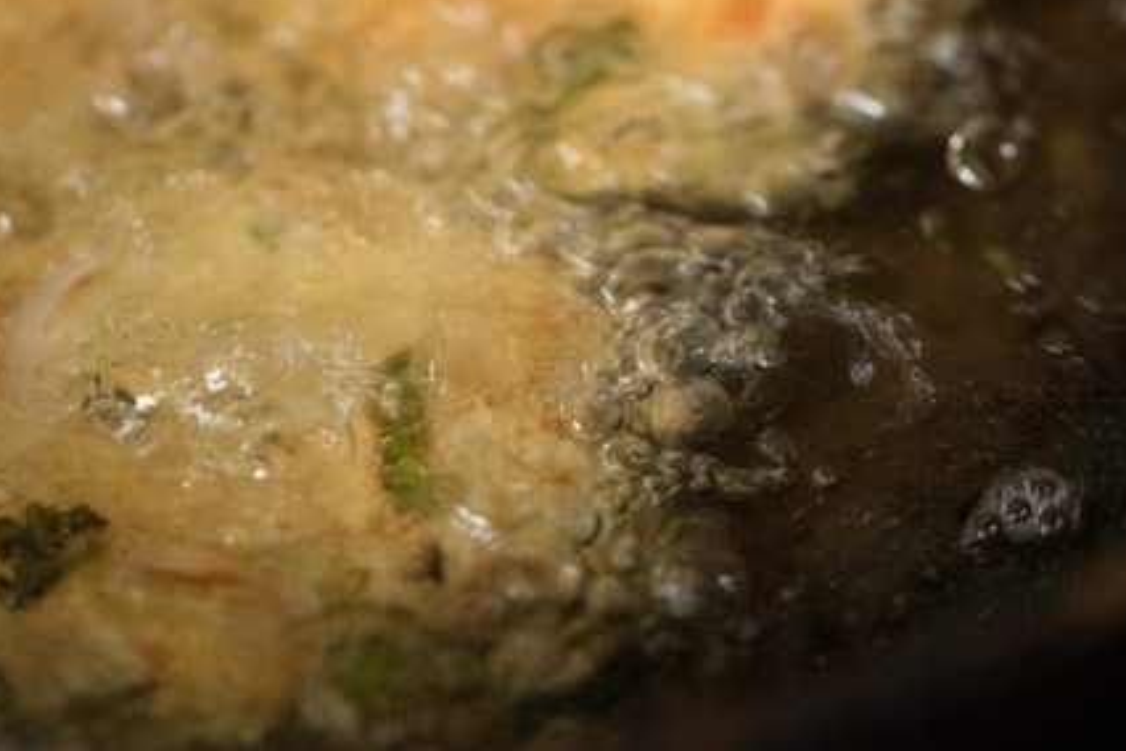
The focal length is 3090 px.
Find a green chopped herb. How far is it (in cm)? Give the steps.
Location: (405, 440)
Edge pixels: (397, 353), (416, 514)
Size in pixels = sqrt((416 - 397)^2 + (514 - 353)^2) = 162 px
Actual size ≈ 1.3 cm
Depth = focal length * actual size / size in pixels = 3090 * 1.3 / 162 = 24.8 cm
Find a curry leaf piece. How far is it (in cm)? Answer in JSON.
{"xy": [40, 548], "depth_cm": 25.1}
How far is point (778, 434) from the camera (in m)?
0.263
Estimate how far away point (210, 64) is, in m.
0.293
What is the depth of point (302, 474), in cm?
25.5
